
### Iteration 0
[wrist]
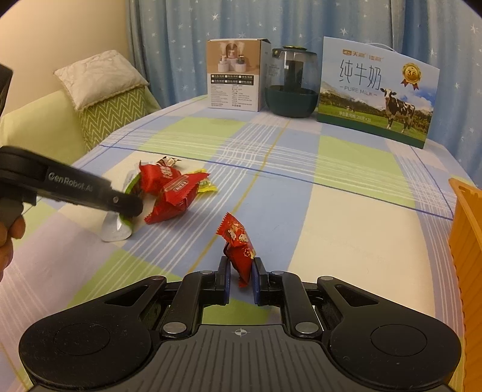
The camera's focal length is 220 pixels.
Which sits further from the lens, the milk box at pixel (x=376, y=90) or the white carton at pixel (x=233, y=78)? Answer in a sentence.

For the white carton at pixel (x=233, y=78) versus the milk box at pixel (x=376, y=90), the deeper object is the white carton.


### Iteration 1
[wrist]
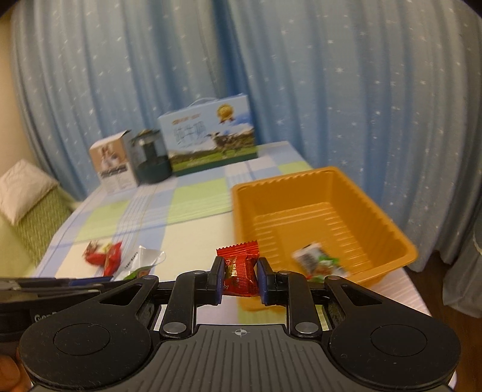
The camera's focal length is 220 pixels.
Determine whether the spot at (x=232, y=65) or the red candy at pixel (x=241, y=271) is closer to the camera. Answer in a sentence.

Between the spot at (x=232, y=65) and the red candy at pixel (x=241, y=271), the one more in the foreground is the red candy at pixel (x=241, y=271).

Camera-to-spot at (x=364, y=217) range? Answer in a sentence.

The picture puts the spot at (x=364, y=217) at a depth of 32 cm.

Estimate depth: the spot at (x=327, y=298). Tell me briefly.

The spot at (x=327, y=298) sits 8 cm from the camera.

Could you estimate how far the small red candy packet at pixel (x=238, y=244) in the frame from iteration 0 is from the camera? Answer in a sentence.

The distance from the camera to the small red candy packet at pixel (x=238, y=244) in the frame from iteration 0 is 14 cm.


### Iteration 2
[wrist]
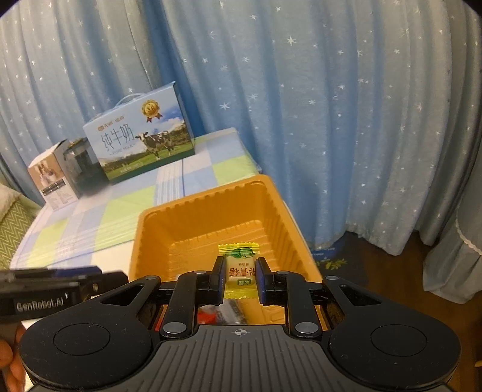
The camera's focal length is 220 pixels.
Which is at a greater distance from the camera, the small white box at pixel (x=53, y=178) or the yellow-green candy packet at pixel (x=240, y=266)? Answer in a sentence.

Of the small white box at pixel (x=53, y=178) and the yellow-green candy packet at pixel (x=240, y=266), the more distant from the viewpoint is the small white box.

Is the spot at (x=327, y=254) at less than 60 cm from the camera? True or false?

false

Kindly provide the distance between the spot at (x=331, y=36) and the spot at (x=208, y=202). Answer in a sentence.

The estimated distance from the spot at (x=208, y=202) to the spot at (x=331, y=36) is 66 cm.

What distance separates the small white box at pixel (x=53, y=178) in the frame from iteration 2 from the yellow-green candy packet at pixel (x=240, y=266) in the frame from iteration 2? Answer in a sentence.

The 3D distance between the small white box at pixel (x=53, y=178) in the frame from iteration 2 and the yellow-green candy packet at pixel (x=240, y=266) in the frame from iteration 2 comes to 72 cm.

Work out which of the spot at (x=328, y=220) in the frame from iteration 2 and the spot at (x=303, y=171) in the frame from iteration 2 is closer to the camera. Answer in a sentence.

Depth-wise, of the spot at (x=328, y=220) in the frame from iteration 2 and the spot at (x=303, y=171) in the frame from iteration 2, the nearer is the spot at (x=303, y=171) in the frame from iteration 2.

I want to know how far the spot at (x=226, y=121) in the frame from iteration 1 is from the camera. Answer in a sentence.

The camera sees the spot at (x=226, y=121) in the frame from iteration 1 at a depth of 64 cm.

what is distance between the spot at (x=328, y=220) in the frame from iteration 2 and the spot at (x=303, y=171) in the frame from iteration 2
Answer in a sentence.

The distance of the spot at (x=328, y=220) in the frame from iteration 2 from the spot at (x=303, y=171) in the frame from iteration 2 is about 31 cm.

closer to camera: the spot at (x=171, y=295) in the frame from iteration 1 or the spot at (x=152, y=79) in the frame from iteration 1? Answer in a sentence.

In the depth comparison of the spot at (x=171, y=295) in the frame from iteration 1 and the spot at (x=152, y=79) in the frame from iteration 1, the closer one is the spot at (x=171, y=295) in the frame from iteration 1.

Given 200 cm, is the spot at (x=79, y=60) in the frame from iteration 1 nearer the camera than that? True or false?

true

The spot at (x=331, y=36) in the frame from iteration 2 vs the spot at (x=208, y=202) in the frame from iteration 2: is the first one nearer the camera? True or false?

false

